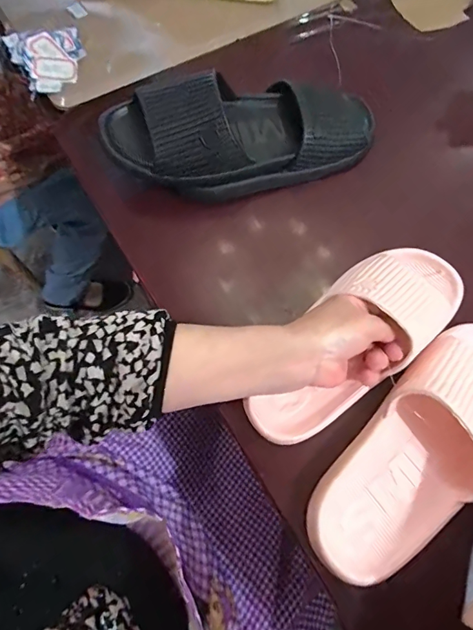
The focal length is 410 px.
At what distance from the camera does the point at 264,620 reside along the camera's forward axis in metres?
0.510

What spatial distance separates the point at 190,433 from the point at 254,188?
36.2 centimetres

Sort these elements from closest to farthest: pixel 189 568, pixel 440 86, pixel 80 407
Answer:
pixel 80 407 → pixel 189 568 → pixel 440 86

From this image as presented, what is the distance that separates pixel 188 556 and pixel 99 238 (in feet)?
2.441

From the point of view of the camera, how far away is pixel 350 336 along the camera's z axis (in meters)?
0.343

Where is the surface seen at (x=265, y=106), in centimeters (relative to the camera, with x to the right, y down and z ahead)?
(3.4, -25.0, 45.6)

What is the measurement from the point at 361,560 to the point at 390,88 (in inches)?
22.62

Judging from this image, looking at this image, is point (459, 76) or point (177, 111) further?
point (459, 76)

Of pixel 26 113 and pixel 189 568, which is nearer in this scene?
pixel 189 568

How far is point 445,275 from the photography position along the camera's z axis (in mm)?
430

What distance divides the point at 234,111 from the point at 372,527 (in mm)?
429

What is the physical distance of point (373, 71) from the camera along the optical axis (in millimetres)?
555

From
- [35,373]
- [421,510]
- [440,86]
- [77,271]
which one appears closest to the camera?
[35,373]

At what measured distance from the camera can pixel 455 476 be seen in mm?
362

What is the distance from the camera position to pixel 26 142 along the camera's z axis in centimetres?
82.7

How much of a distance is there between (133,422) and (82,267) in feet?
2.685

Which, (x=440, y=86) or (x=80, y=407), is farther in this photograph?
(x=440, y=86)

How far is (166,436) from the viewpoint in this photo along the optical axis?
1.955ft

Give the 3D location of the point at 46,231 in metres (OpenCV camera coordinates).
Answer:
(-0.597, -0.266, 1.267)

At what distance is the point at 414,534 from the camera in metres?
0.354

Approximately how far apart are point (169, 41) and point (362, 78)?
0.291 metres

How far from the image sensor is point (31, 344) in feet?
1.006

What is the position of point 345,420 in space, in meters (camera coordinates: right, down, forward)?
(0.103, 0.096, 0.402)
